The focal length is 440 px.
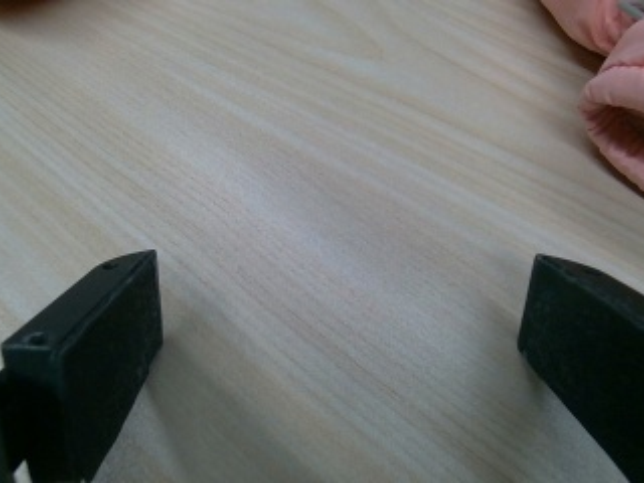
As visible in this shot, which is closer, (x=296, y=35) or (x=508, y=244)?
(x=508, y=244)

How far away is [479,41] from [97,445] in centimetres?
16.4

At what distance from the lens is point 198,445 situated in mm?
92

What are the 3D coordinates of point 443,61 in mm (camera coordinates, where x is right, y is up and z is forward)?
(41, 61, 151)

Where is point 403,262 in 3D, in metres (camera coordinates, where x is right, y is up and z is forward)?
(0.021, -0.005, 0.115)

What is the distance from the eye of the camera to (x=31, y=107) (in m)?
0.133

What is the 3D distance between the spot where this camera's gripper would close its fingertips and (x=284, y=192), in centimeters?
2.6

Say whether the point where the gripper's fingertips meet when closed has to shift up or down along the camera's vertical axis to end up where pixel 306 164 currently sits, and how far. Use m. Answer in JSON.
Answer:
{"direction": "up", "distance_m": 0.029}

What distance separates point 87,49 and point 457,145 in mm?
129

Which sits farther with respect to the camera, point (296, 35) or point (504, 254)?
point (296, 35)

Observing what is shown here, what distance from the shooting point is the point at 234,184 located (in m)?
0.124

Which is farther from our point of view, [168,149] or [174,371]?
[168,149]

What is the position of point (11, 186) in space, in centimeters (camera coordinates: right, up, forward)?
(-8.9, 1.6, 11.9)

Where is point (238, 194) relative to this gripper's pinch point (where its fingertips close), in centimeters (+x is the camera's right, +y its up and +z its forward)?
(-2.6, 2.0, 0.9)

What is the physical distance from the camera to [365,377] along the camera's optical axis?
100 mm

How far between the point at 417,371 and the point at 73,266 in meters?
0.089

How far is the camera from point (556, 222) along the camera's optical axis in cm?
12.3

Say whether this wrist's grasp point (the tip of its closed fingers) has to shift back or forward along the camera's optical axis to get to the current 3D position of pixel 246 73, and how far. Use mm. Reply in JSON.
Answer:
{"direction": "forward", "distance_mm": 32}

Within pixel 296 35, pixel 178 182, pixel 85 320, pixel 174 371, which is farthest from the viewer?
pixel 296 35

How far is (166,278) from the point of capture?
0.359 feet

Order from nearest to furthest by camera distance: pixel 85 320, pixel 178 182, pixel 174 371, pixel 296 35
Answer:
1. pixel 85 320
2. pixel 174 371
3. pixel 178 182
4. pixel 296 35

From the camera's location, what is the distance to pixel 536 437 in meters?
0.096

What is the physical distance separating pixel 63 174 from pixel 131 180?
0.020 m

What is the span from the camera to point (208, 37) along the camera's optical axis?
152 millimetres

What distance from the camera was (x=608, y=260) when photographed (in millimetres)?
118

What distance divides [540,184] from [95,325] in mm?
120

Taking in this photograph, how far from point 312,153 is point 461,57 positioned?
67 mm
